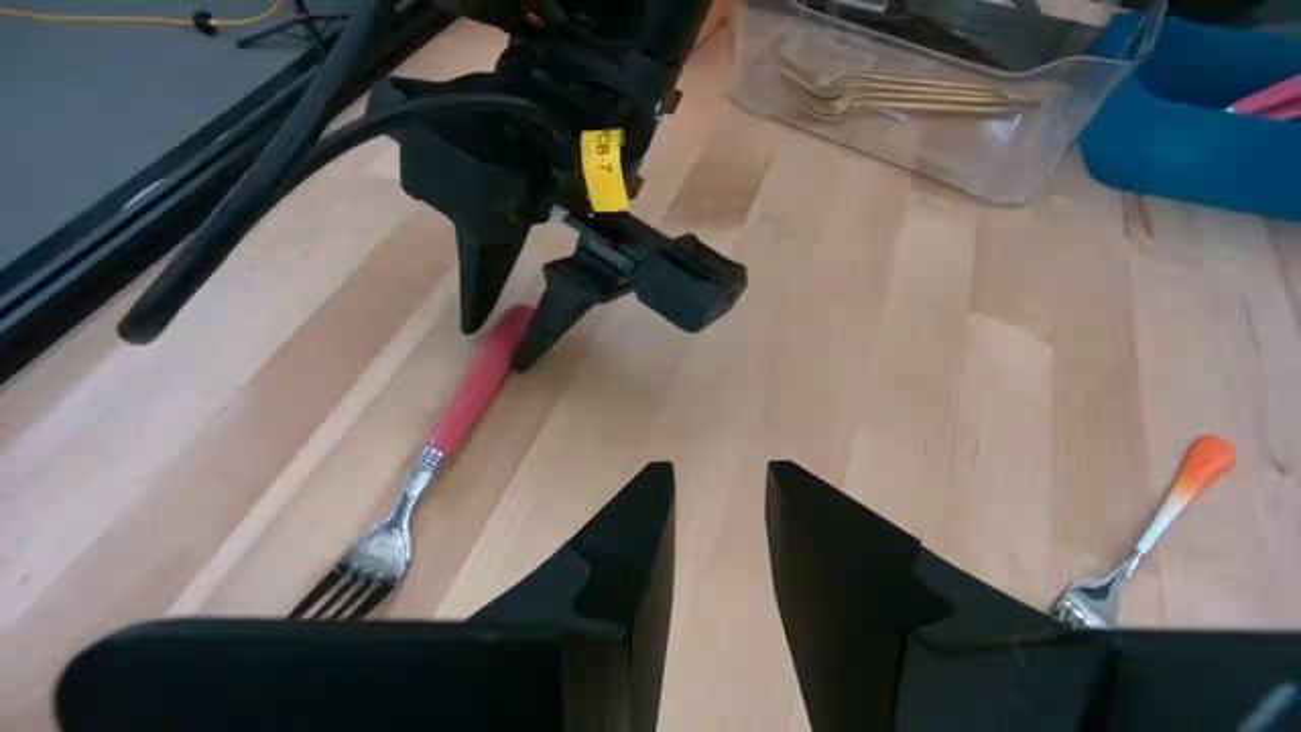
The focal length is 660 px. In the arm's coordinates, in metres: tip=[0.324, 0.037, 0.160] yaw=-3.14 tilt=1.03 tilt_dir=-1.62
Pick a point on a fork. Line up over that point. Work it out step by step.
Fork: at (368, 572)
Going straight down, the gripper lands at: (644, 714)
Gap right in the picture ≈ -0.111 m
Gap up in the picture ≈ 0.048 m
Picture right, in the arm's axes = (cos(yaw), sin(yaw)) = (cos(-3.14), sin(-3.14)) = (-1.000, -0.002)
Picture up, in the arm's axes = (-sin(yaw), cos(yaw)) = (0.002, -1.000)
Move = gap right · picture right + gap up · picture up = -0.111 · (-1.000, -0.002) + 0.048 · (0.002, -1.000) = (0.111, -0.048) m
Goal = tip + move = (0.324, 0.037) + (0.111, -0.048) = (0.435, -0.011) m
Length of the move = √(0.111² + (-0.048)²) = 0.121 m
Lined up before the move (within 0.02 m)? 0.121 ≥ 0.02, so no
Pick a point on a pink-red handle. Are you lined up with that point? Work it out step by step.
Pink-red handle: at (472, 399)
Going straight down, the gripper lands at: (644, 714)
Gap right in the picture ≈ -0.083 m
Gap up in the picture ≈ 0.131 m
Picture right, in the arm's axes = (cos(yaw), sin(yaw)) = (cos(-3.14), sin(-3.14)) = (-1.000, -0.002)
Picture up, in the arm's axes = (-sin(yaw), cos(yaw)) = (0.002, -1.000)
Move = gap right · picture right + gap up · picture up = -0.083 · (-1.000, -0.002) + 0.131 · (0.002, -1.000) = (0.083, -0.131) m
Goal = tip + move = (0.324, 0.037) + (0.083, -0.131) = (0.407, -0.094) m
Length of the move = √(0.083² + (-0.131)²) = 0.155 m
Lined up (within 0.02 m)? 0.155 ≥ 0.02, so no
